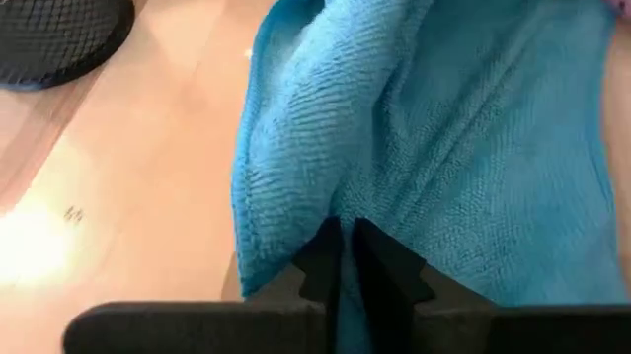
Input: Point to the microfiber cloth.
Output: 425,148
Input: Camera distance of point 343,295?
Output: From where the picture was taken, point 343,295 is about 93 mm away.
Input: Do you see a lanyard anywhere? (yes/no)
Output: No
